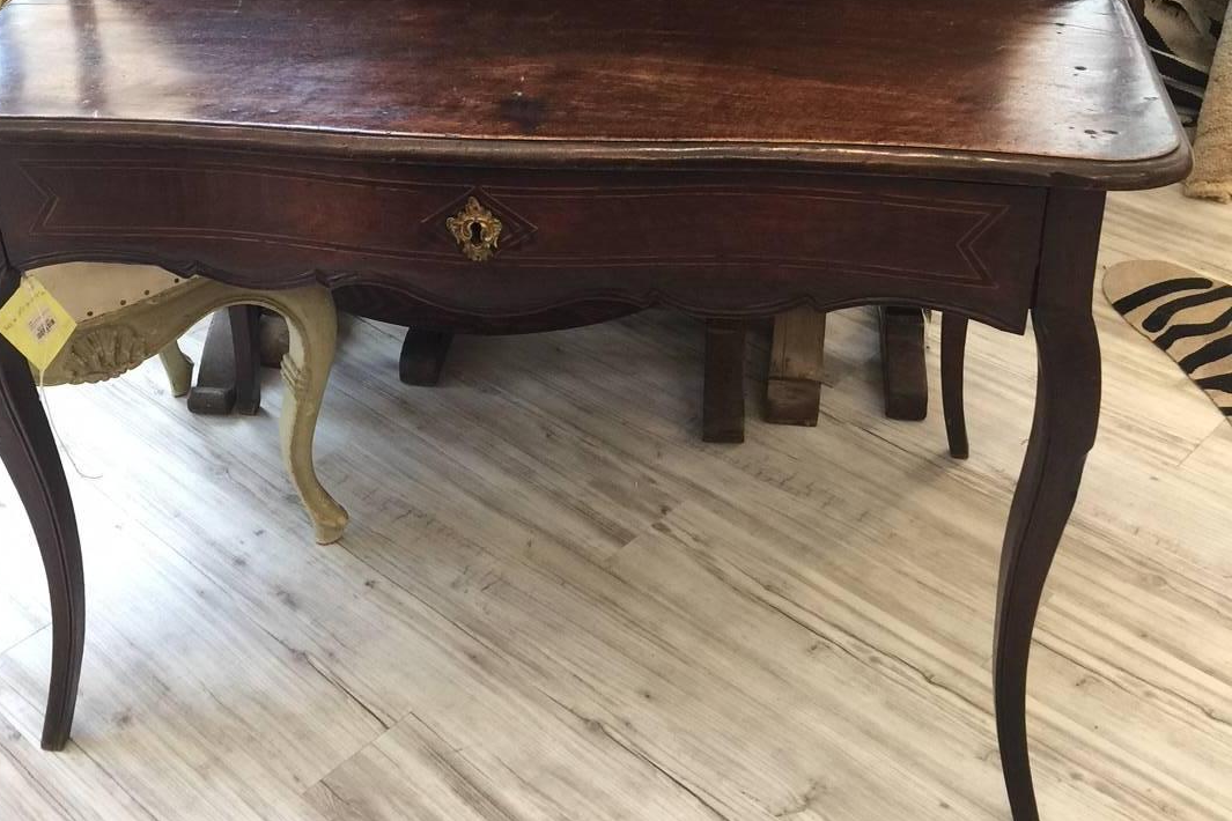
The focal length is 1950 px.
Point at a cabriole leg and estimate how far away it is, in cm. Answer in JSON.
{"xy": [308, 398], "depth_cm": 250.8}
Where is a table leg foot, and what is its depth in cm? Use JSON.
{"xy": [1044, 481], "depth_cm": 199.3}
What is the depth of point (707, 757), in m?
2.309
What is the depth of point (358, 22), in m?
2.034
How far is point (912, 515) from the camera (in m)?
2.627
